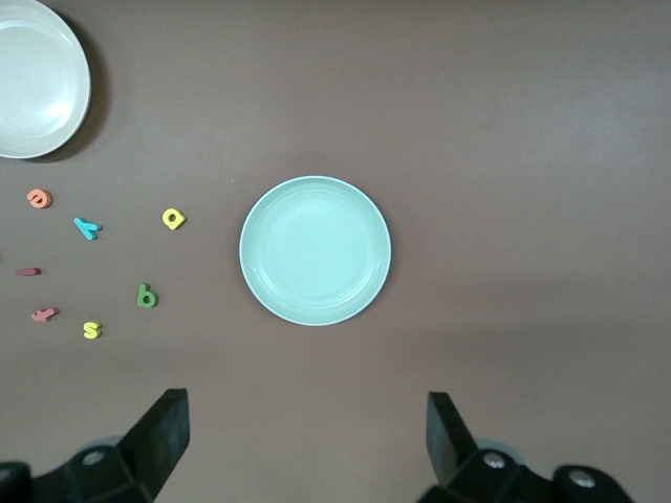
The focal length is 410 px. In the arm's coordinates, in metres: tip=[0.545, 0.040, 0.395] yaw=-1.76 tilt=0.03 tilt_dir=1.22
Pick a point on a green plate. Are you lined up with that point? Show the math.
Green plate: pixel (316, 243)
Spot straight below the gripper: (335, 264)
Offset right in the picture ≈ -0.027 m
Offset up in the picture ≈ 0.029 m
Picture right, in the arm's axes = (cos(yaw), sin(yaw)) = (cos(-1.76), sin(-1.76)) = (-0.188, -0.982)
Picture up, in the arm's axes = (-sin(yaw), cos(yaw)) = (0.982, -0.188)
Move = offset right · picture right + offset up · picture up = -0.027 · (-0.188, -0.982) + 0.029 · (0.982, -0.188) = (0.034, 0.021) m
Target = tip + move = (0.545, 0.040) + (0.034, 0.021) = (0.579, 0.061) m
Distance to move = √(0.034² + 0.021²) = 0.040 m
Lined up (within 0.02 m)? 0.040 ≥ 0.02, so no
